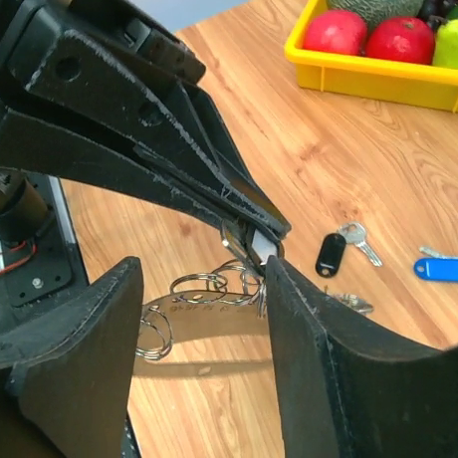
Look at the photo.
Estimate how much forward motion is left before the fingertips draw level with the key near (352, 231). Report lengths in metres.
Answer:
Roughly 0.179m ahead of the tips.
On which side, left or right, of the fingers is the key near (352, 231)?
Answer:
Hmm, right.
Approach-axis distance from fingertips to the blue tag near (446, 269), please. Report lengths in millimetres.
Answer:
Roughly 127mm ahead of the tips.
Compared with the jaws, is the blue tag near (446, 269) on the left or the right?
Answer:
Right for the blue tag near (446, 269).
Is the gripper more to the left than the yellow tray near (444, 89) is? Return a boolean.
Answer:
True
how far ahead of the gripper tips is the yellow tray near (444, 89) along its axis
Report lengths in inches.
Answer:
Something like 12.4in.
